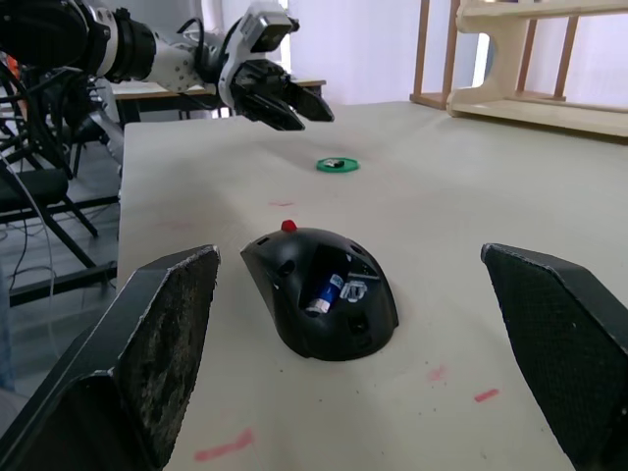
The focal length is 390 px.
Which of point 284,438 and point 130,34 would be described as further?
point 130,34

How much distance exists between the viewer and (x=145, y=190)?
0.391 meters

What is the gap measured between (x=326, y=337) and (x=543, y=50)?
0.975 m

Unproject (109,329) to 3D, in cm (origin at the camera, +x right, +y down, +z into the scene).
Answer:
(-3.3, 1.5, 6.1)

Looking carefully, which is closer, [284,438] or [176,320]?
[176,320]

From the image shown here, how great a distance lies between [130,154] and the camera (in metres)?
0.522

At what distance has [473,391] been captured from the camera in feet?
0.520

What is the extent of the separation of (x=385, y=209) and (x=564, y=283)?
26.5cm

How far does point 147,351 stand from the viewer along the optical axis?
0.063m

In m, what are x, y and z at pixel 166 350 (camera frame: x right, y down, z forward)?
(-0.027, 0.021, 0.069)

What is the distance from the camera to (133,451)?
60 millimetres

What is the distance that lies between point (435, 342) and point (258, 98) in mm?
344

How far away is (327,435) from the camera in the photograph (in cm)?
14.1

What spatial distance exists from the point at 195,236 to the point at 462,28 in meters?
0.638

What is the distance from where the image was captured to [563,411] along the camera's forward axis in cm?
7.1

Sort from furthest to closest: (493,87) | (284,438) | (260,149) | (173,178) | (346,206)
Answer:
(493,87) → (260,149) → (173,178) → (346,206) → (284,438)

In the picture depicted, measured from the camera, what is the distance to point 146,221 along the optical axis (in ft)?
1.062
